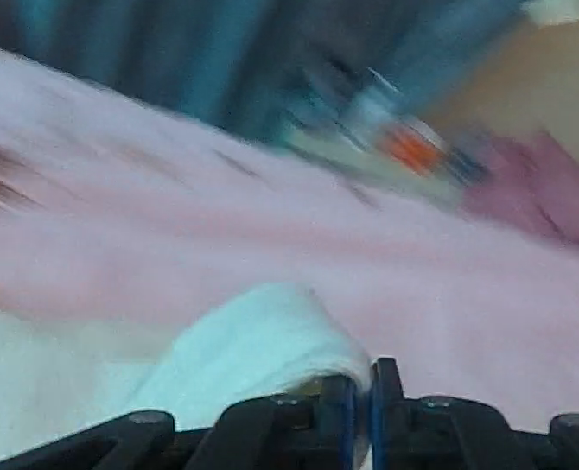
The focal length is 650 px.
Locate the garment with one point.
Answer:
[276,341]

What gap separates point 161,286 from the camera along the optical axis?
320mm

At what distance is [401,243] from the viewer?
451 mm

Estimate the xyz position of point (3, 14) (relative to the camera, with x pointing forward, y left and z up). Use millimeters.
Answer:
(1374, 696, 516)

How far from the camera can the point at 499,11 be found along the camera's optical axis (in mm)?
1428

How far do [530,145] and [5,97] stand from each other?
5.080 feet

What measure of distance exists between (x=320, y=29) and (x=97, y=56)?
53.6cm

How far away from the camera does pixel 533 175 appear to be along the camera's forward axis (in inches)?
63.31

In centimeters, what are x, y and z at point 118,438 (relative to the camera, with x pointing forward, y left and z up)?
(9.5, 2.7, -3.1)

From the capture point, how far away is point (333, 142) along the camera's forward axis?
4.864 ft

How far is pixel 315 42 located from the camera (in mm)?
1474

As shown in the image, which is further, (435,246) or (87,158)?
(435,246)

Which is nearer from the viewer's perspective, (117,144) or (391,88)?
(117,144)

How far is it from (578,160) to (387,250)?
4.978 feet

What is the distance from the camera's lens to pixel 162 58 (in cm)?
148.6

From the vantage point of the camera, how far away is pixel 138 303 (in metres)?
0.304

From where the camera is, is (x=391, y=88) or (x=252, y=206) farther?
(x=391, y=88)

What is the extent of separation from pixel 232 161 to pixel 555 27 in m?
1.363
